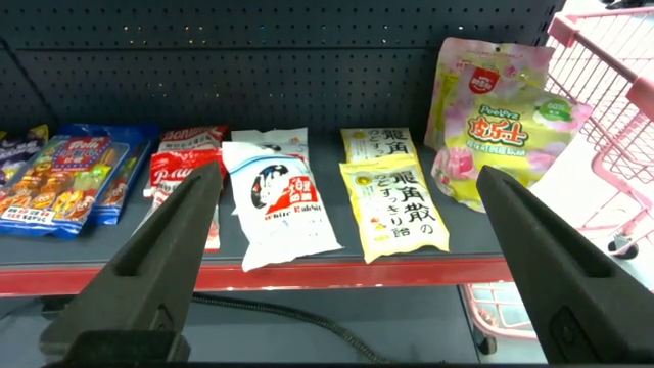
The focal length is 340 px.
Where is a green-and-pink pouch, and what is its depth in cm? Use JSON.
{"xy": [502, 133], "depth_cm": 43.9}
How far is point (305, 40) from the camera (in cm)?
50.4
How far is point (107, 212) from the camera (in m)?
0.480
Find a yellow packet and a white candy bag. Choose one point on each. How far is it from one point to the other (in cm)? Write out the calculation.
Yellow packet: pixel (393, 204), depth ≈ 48.4 cm
White candy bag: pixel (281, 199), depth ≈ 45.8 cm
Difference in the image plane ≈ 15.8 cm
Depth difference = 48.4 − 45.8 = 2.6 cm
Straight-line distance = √(difference in the image plane² + depth difference²) = √(15.8² + 2.6²) = 16.0 cm
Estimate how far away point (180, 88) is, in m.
0.558
